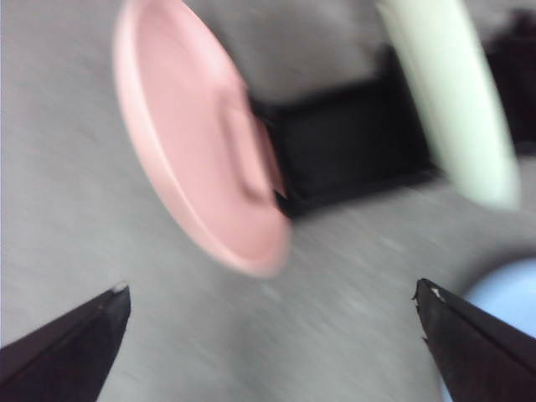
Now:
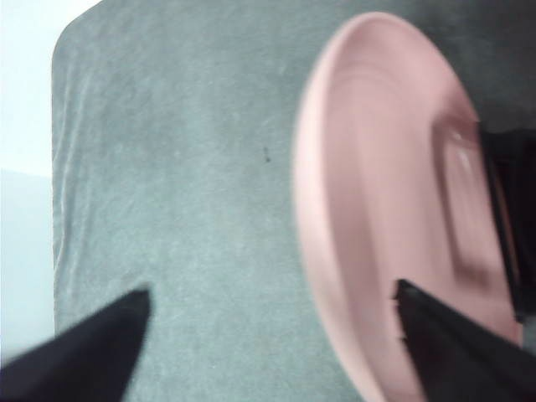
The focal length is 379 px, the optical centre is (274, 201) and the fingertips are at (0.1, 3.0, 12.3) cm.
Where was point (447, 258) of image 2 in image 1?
[234, 185]
